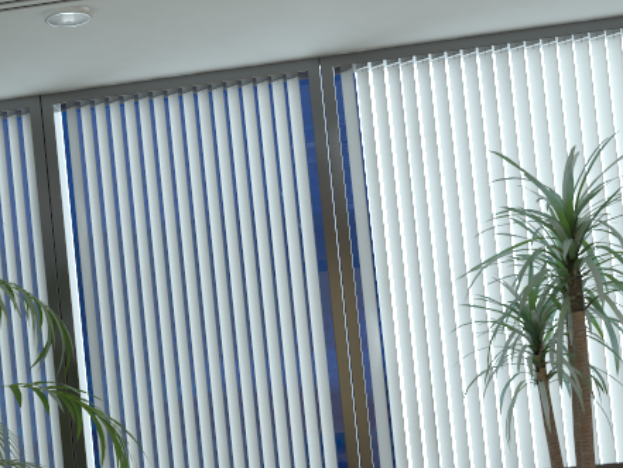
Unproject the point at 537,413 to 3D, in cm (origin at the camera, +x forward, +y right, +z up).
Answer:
(656, 117, -94)

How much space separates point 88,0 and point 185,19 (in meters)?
0.59

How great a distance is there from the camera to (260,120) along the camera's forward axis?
6839 millimetres

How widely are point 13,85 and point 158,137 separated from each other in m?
0.83

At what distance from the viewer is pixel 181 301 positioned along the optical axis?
22.0 ft

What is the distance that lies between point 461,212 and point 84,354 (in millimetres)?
2172

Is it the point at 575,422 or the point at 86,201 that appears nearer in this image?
the point at 575,422

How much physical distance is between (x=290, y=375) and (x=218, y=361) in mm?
394

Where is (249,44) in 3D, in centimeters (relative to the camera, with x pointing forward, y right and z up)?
(634, -32, 94)

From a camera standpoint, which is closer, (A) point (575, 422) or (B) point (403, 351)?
(A) point (575, 422)

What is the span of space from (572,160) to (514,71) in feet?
4.14

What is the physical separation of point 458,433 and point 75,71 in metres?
2.73

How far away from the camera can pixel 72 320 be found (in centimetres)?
663

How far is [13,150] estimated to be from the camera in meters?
6.88

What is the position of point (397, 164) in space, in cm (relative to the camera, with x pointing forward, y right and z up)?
(677, 45, 36)

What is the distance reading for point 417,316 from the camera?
6.65m

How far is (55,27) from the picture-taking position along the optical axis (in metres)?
5.69

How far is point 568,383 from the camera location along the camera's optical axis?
6122 mm

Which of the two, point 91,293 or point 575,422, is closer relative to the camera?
point 575,422

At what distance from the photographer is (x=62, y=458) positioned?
6.54 metres

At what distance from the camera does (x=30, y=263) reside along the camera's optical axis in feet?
22.4
